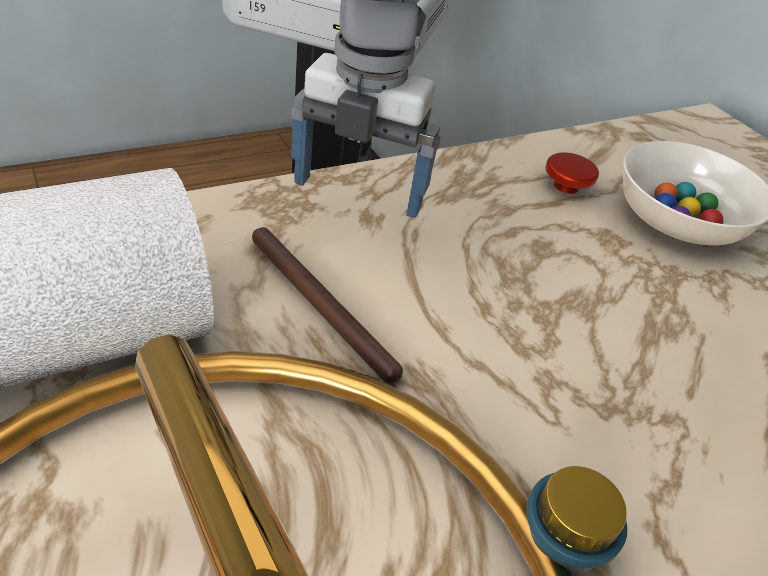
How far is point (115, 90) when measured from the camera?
2243 mm

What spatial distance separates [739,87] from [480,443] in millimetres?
885

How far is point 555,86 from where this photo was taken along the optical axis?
59.98 inches

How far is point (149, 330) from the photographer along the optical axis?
0.548 meters

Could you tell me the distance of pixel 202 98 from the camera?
2.402 metres

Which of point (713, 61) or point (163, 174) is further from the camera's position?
point (713, 61)

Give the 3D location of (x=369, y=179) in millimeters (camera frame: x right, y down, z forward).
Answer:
(-18, -135, 859)

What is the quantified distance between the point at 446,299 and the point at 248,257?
211 millimetres

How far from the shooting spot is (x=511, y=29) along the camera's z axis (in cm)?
161.0

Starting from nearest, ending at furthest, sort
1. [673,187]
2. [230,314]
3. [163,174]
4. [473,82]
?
[163,174] < [230,314] < [673,187] < [473,82]

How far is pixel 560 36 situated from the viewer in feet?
4.841

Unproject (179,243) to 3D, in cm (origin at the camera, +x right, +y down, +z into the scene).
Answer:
(-15.9, -3.5, 53.5)

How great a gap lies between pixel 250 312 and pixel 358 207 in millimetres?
214

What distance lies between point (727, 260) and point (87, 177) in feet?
6.586

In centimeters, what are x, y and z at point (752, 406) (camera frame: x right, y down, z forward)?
(35.0, 11.3, 65.5)

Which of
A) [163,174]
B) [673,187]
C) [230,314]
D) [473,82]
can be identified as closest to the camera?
[163,174]

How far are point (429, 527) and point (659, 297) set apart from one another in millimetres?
398

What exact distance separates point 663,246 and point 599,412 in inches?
11.76

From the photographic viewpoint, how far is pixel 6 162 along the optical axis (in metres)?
2.230

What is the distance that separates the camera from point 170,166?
2.354 metres

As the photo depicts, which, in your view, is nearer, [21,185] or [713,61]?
[713,61]

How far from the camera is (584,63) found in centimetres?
143.2

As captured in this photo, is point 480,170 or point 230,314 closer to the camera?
point 230,314
